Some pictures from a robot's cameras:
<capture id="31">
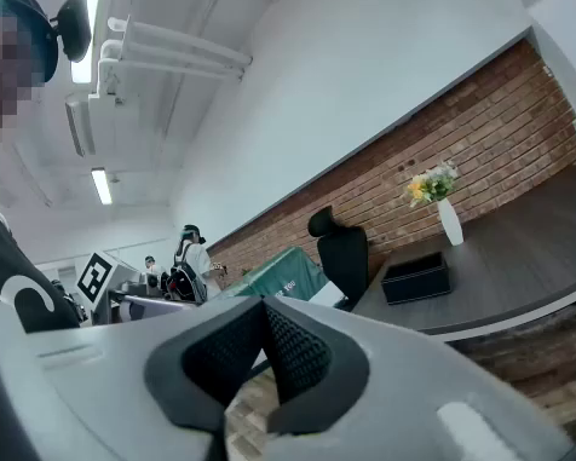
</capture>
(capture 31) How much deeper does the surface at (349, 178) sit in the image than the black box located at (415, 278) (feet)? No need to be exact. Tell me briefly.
Just about 2 feet.

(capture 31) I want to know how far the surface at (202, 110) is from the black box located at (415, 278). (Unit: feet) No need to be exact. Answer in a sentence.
That's roughly 9 feet.

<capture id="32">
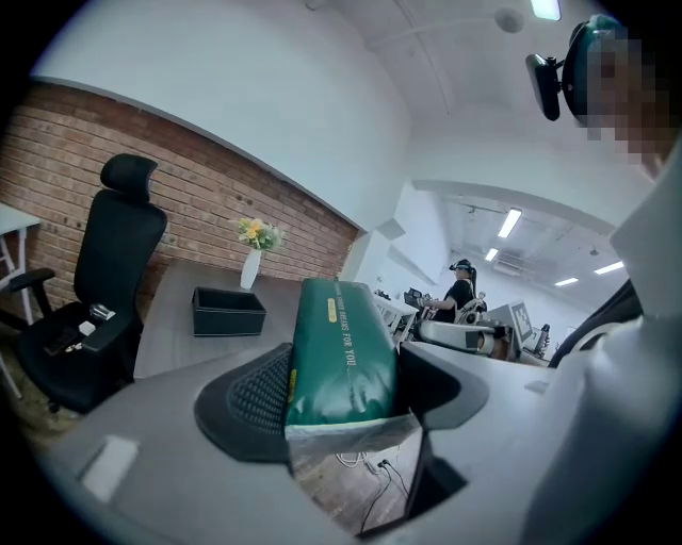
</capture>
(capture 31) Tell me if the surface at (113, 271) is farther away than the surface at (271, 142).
nope

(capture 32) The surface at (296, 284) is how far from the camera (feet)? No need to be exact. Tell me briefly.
4 feet or so.

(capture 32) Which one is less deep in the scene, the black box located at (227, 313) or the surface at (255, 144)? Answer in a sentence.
The closer one is the black box located at (227, 313).

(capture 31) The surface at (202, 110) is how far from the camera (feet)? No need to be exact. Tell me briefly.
About 6 feet from the camera.

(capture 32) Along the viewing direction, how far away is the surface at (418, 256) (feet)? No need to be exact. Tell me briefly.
9 feet.

